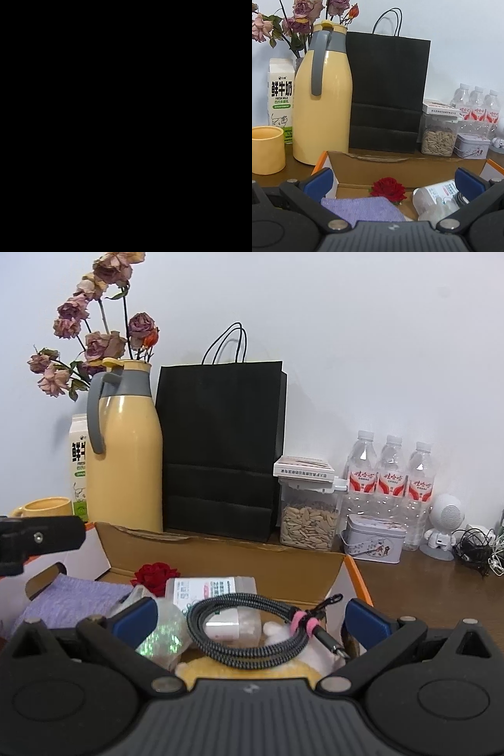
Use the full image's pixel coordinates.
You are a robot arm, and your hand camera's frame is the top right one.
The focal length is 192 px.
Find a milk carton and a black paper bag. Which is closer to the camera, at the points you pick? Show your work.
Milk carton: pixel (282, 102), depth ≈ 43.9 cm
Black paper bag: pixel (385, 94), depth ≈ 52.0 cm
Compare the depths: 43.9 < 52.0
Closer to the camera: milk carton
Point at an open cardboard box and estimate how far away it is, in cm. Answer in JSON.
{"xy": [403, 164], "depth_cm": 34.0}
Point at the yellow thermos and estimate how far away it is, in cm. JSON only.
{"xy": [323, 107], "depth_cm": 36.7}
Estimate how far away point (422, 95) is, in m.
0.520
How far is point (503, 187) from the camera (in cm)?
8.4
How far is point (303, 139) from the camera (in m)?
0.376
